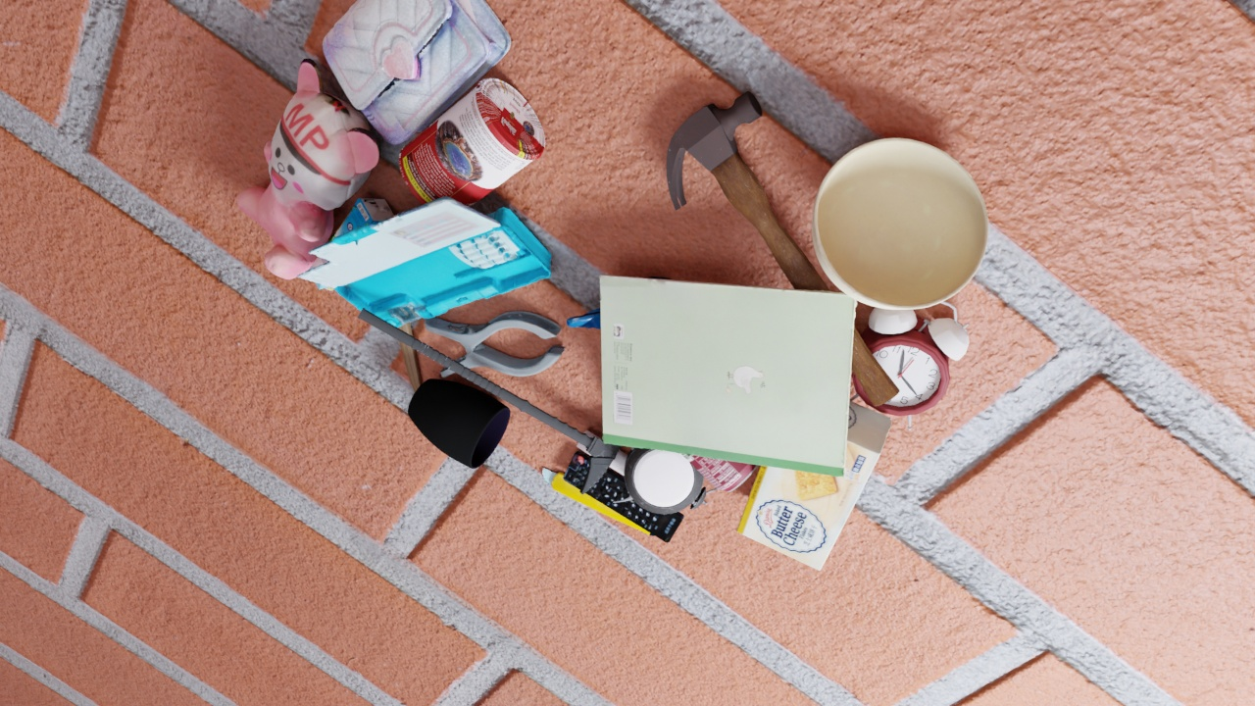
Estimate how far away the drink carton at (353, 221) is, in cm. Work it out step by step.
Edge pixels: (301, 277), (390, 206)
True size parallel to the image plane ≈ 12.6 cm
Apparent size = √((390 − 301)² + (277 − 206)²) = 114 px
Focal length ≈ 900 px
Depth = focal length × true size ÷ apparent size = 900 × 12.6 ÷ 114 = 99.5 cm
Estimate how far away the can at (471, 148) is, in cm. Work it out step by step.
Edge pixels: (419, 197), (529, 103)
True size parallel to the image plane ≈ 14.0 cm
Apparent size = √((529 − 419)² + (197 − 103)²) = 145 px
Depth = focal length × true size ÷ apparent size = 900 × 14.0 ÷ 145 = 86.9 cm
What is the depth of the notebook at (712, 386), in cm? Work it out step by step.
Edge pixels: (600, 375), (851, 375)
True size parallel to the image plane ≈ 24.6 cm
Apparent size = 851 − 600 = 251 px
Depth = focal length × true size ÷ apparent size = 900 × 24.6 ÷ 251 = 88.2 cm
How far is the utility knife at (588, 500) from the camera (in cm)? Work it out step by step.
Edge pixels: (547, 469), (646, 534)
True size parallel to the image plane ≈ 14.5 cm
Apparent size = √((646 − 547)² + (534 − 469)²) = 118 px
Depth = focal length × true size ÷ apparent size = 900 × 14.5 ÷ 118 = 110.6 cm
